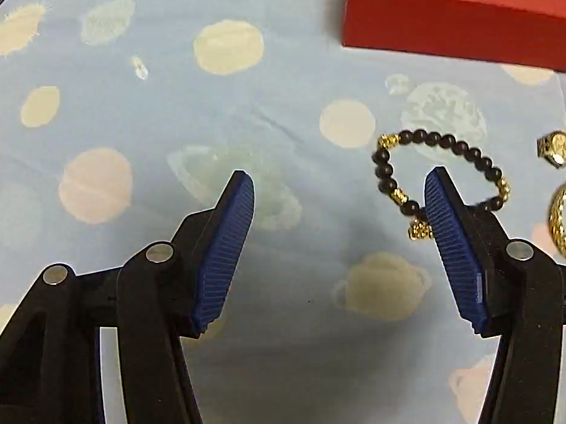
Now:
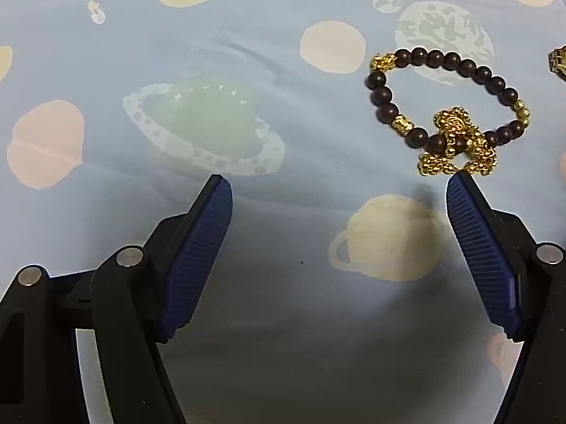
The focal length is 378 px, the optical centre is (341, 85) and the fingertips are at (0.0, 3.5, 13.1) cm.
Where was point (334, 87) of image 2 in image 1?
[345, 160]
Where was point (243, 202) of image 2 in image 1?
[265, 251]
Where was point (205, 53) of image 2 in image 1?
[237, 120]
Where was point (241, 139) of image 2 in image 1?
[266, 199]
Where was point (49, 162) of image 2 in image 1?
[100, 201]
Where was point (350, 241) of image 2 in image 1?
[348, 287]
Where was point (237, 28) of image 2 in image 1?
[265, 99]
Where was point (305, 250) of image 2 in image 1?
[313, 291]
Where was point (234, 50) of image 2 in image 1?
[262, 120]
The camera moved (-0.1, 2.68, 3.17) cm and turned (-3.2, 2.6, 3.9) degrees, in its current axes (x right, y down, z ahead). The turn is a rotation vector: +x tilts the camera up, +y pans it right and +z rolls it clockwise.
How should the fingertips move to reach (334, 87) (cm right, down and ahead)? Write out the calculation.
In image 1: (345, 160)
Lens distortion: small
Without the rotation = (345, 160) rotated by (3.2, -2.6, -3.9) degrees = (332, 138)
Parallax in y = 138 - 87 = 51 px
Pixels from centre = 138 - 85 = 53 px
Depth = (focal length × move down - pixels from centre × move ahead) / parallax = (378 × 2.68 - 53 × 3.17) / 51 = (1013.04 - 168.01) / 51 = 845.03 / 51 = 16.6 cm
Right of the camera = (x - centre x) × depth / focal length = (334 - 341) × 16.6 / 378 = -0.3 cm
Down from the camera = (y - centre y) × depth / focal length = (87 - 85) × 16.6 / 378 = 0.1 cm
Offset = (right, down, depth) - fingertips = (-0.3, 0.1, 16.6) - (0.0, 3.5, 13.1) = (-0.3, -3.4, 3.5) cm
Would closing now pinch that exact spot? no
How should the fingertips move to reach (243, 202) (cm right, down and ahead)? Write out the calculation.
In image 1: (265, 251)
Lens distortion: too large to triangulate
Depth ≈ 12.9 cm
Right of the camera ≈ -3.5 cm
Down from the camera ≈ 4.2 cm
Offset = (right, down, depth) - fingertips = (-3.5, 4.2, 12.9) - (0.0, 3.5, 13.1) = (-3.5, 0.7, -0.2) cm
Would closing now pinch that exact spot? maybe
